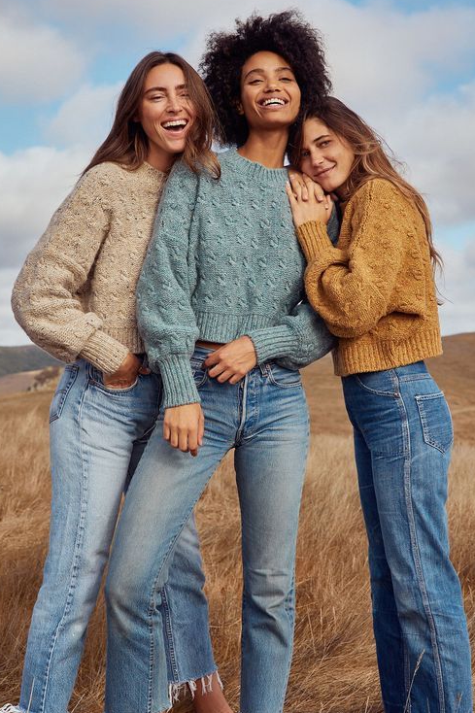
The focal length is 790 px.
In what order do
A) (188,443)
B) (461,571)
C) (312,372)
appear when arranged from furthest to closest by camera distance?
1. (312,372)
2. (461,571)
3. (188,443)

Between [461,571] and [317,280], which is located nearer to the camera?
[317,280]

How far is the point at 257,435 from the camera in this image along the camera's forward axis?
115 inches

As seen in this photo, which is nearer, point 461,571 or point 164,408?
point 164,408

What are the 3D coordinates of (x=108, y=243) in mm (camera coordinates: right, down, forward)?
(-494, -434, 3012)

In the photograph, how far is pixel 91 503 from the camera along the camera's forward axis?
290 cm

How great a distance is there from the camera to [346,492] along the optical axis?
7.31 metres

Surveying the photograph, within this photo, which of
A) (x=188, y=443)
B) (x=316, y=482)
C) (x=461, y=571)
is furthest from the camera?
(x=316, y=482)

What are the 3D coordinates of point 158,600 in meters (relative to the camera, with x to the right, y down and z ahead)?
(-0.28, 0.87, 2.89)

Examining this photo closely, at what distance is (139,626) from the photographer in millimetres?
2873

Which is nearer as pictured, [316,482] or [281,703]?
[281,703]

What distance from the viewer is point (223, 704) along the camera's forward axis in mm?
3596

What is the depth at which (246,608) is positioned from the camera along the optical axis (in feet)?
9.95

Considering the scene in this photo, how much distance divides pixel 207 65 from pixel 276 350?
1440mm

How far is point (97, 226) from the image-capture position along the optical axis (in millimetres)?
2972

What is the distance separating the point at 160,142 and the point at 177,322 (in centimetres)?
75

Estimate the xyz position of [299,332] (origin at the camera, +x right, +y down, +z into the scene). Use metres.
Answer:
(0.23, -0.09, 2.93)

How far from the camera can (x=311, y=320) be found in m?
2.97

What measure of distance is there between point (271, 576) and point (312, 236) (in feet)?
4.16

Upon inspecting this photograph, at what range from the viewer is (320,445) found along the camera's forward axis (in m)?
12.3

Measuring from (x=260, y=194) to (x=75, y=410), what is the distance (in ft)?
3.55

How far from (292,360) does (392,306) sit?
1.42 ft

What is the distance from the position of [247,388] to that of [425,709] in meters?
1.38
